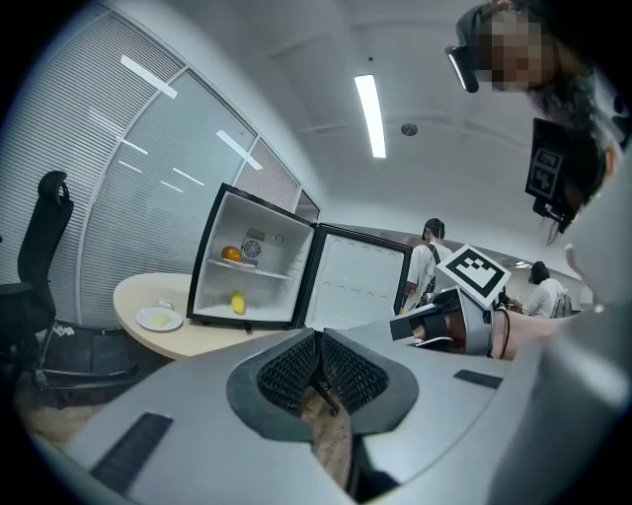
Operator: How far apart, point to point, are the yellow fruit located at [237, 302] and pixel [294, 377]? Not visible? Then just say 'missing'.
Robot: Approximately 52.0 centimetres
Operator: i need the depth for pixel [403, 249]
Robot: Approximately 55.2 centimetres
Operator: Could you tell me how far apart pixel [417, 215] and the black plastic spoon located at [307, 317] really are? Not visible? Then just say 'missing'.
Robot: missing
